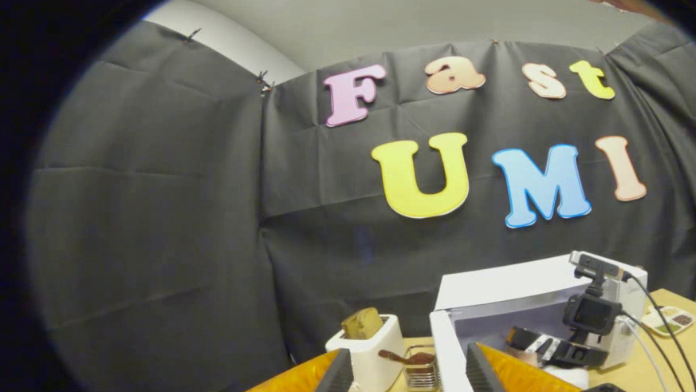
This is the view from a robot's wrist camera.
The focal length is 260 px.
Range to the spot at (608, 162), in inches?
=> That's 24.9 inches.
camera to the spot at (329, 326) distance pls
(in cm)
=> I'd say 86.8 centimeters.
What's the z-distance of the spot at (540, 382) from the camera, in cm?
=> Approximately 5.8 centimeters.
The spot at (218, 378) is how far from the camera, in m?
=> 0.563 meters, roughly.
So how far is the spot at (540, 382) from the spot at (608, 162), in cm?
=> Roughly 116.5 centimeters.
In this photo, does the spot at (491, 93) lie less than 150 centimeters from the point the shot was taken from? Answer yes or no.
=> Yes.
